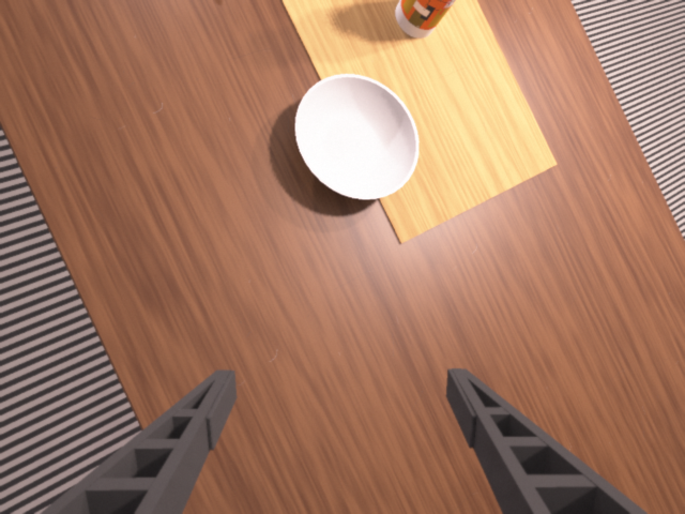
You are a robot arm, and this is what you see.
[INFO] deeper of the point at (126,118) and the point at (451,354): The point at (451,354)
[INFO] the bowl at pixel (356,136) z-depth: 16.9 inches
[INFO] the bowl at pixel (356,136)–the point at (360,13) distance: 6.2 inches
